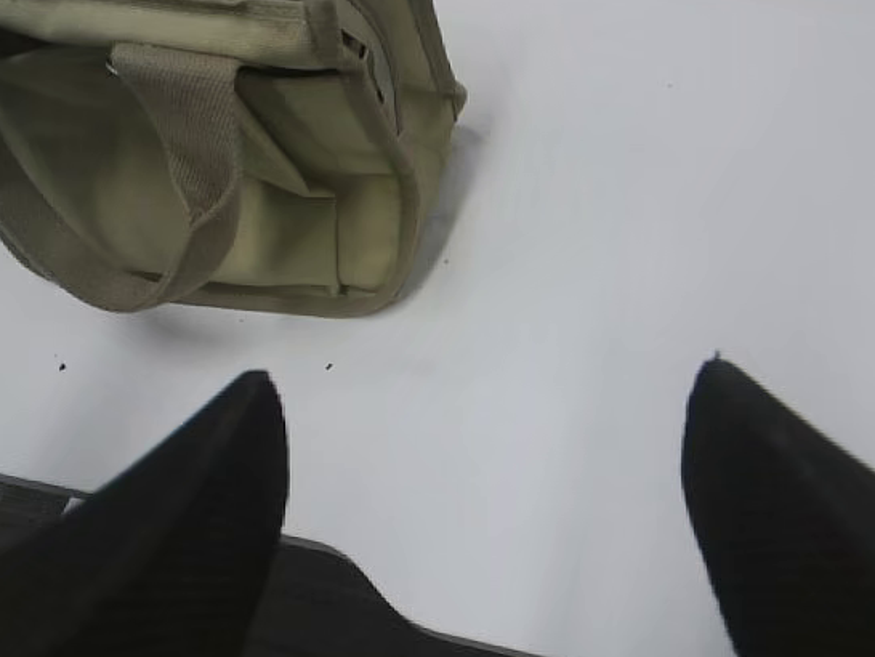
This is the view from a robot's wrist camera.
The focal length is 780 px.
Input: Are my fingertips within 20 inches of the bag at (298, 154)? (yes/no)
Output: Yes
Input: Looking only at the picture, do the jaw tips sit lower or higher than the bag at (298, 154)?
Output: Lower
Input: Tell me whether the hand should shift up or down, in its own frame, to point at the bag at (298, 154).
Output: Down
